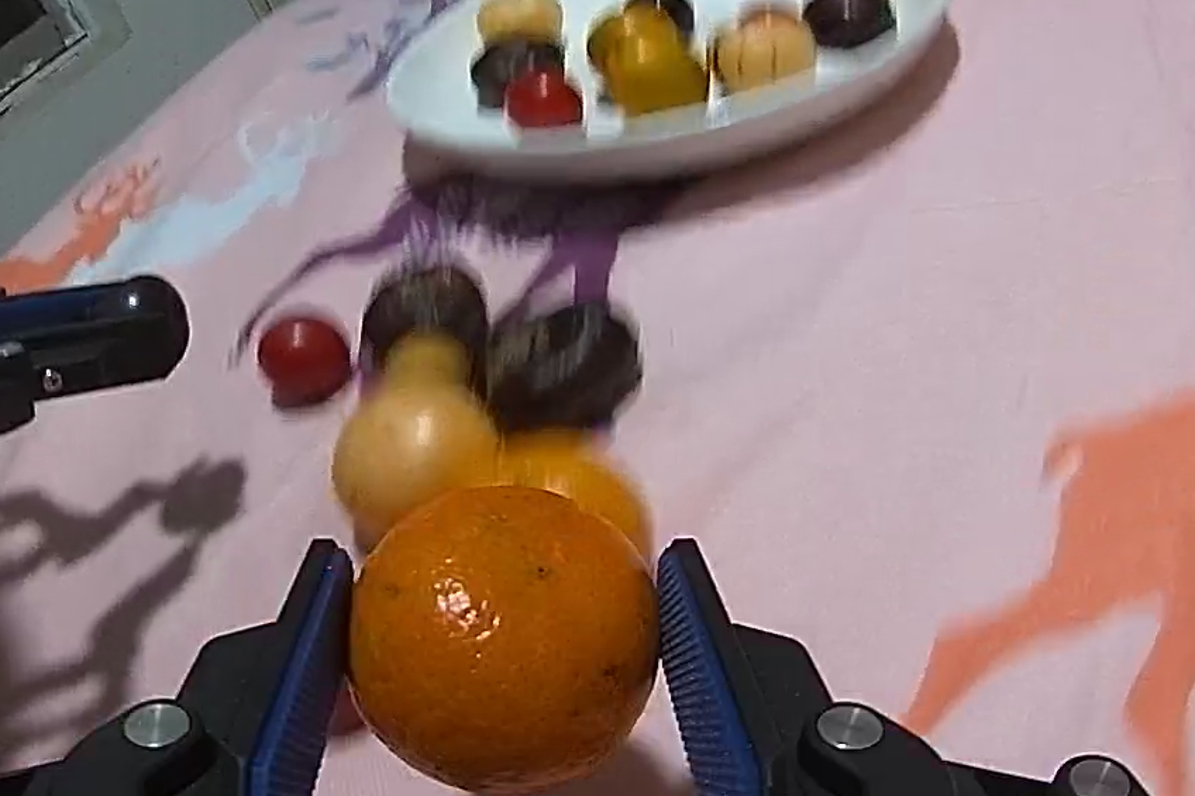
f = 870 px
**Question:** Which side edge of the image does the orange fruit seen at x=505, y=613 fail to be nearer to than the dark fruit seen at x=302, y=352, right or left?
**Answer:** Left.

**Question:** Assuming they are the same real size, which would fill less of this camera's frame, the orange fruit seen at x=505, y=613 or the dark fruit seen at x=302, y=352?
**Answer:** The dark fruit.

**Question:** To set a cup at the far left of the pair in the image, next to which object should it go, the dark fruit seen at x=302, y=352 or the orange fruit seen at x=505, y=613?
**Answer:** The dark fruit.

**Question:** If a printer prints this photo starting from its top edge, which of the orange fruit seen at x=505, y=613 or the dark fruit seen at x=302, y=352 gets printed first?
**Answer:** The dark fruit.

